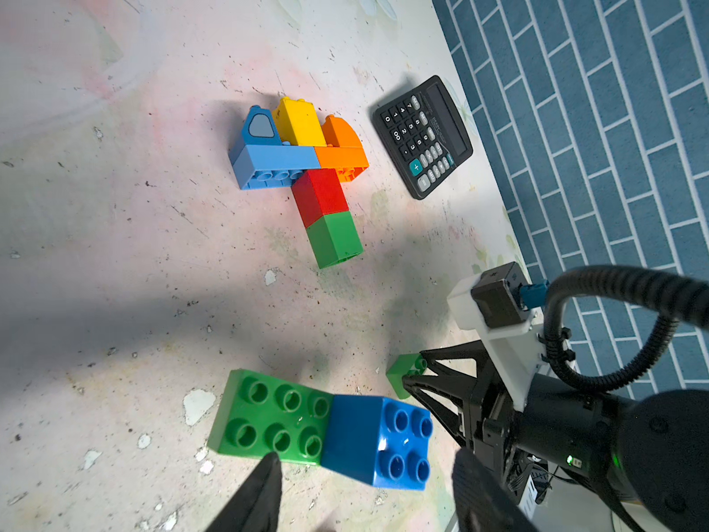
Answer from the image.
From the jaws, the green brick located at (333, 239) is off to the left as seen in the photo.
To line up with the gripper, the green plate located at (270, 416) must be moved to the right in this image.
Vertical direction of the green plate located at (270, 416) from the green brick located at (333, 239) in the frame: down
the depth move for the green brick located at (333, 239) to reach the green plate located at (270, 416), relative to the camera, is closer
